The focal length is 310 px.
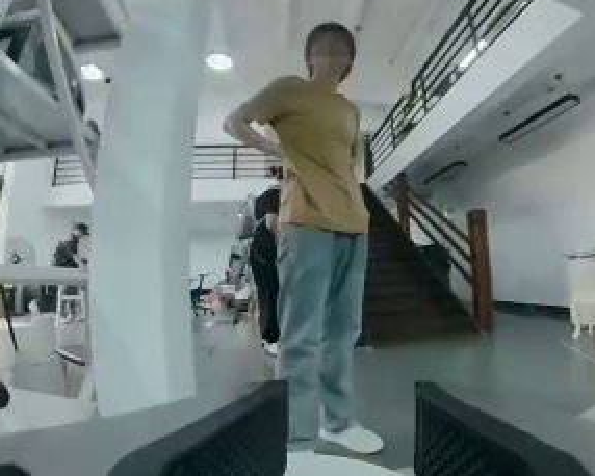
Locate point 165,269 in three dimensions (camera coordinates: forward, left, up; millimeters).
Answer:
(819, 350, -82)

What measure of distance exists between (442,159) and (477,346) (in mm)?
3270

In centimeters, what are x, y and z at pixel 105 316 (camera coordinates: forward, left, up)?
(76.6, 50.3, -20.3)

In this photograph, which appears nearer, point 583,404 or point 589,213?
point 583,404

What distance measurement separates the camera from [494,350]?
217.9 cm

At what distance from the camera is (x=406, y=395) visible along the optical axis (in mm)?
1583

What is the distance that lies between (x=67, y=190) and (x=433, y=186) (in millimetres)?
6622

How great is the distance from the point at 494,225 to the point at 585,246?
1520 millimetres

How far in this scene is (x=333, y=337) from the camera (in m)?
1.142

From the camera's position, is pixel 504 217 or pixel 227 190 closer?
pixel 504 217

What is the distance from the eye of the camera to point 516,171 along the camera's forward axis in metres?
3.498

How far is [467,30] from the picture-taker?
118.36 inches

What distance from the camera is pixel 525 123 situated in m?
2.787

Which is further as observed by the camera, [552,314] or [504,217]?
[504,217]

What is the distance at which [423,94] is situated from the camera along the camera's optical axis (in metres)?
4.071

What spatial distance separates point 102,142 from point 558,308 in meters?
4.516

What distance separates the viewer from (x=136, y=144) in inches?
32.34

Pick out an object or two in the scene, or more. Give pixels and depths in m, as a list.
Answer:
- white column (159,181): 0.815 m
